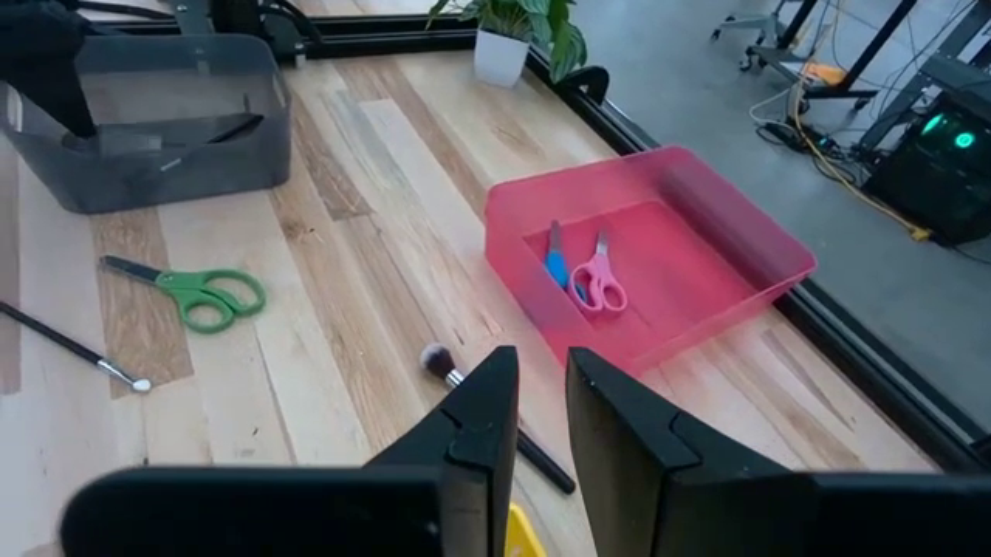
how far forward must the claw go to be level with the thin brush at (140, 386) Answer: 0.183 metres
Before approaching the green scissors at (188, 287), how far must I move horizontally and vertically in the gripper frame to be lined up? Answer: left by 0.241 metres, down by 0.080 metres
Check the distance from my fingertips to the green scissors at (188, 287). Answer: 0.358 metres
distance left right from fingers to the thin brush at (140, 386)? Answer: left by 0.242 metres
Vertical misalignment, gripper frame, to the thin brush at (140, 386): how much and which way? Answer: down by 0.122 metres
